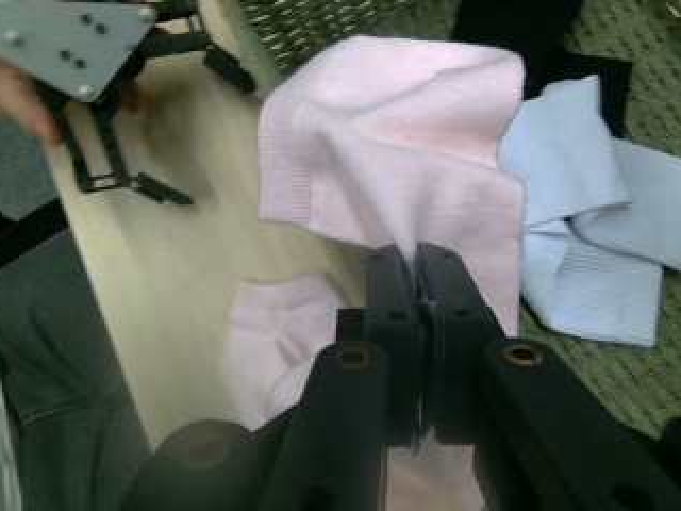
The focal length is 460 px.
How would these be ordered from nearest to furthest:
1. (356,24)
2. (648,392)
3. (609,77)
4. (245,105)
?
(648,392) → (609,77) → (356,24) → (245,105)

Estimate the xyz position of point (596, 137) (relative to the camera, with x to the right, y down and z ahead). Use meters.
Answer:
(0.150, -0.069, 0.261)

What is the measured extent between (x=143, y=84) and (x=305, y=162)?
30.9cm

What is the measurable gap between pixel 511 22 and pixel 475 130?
230 millimetres

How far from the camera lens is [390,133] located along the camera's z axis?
12.1 centimetres

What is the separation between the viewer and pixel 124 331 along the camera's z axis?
348mm

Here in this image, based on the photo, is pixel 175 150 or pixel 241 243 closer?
pixel 241 243

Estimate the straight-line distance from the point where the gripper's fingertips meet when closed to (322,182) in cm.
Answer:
4.2

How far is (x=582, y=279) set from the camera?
0.886 ft

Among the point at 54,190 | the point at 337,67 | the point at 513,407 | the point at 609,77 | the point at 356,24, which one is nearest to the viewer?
the point at 513,407

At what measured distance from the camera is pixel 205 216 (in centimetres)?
34.9

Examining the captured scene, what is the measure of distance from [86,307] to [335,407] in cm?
45.9

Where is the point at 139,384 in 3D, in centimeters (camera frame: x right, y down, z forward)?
(-14.3, 9.2, 33.8)

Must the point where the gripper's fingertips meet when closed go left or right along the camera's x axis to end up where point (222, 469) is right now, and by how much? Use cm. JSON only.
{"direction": "left", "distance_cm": 2.9}

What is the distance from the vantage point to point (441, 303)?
0.082m

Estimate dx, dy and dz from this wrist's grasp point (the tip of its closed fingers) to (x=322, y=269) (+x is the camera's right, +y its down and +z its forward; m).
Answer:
(-0.027, 0.003, 0.209)

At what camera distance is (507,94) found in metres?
0.115

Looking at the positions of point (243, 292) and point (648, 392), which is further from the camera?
point (243, 292)

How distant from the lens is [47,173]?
1.224 m

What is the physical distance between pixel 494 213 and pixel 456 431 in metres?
0.065

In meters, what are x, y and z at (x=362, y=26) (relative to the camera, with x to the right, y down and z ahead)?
(0.017, -0.165, 0.332)

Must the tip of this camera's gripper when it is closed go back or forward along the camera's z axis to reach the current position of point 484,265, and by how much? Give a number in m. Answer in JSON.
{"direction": "forward", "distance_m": 0.020}

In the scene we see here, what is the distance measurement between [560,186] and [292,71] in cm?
20.5

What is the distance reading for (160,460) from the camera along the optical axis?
0.056 meters

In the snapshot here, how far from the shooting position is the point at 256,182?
343 mm

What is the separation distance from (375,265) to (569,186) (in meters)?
0.206

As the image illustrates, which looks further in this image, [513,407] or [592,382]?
[592,382]
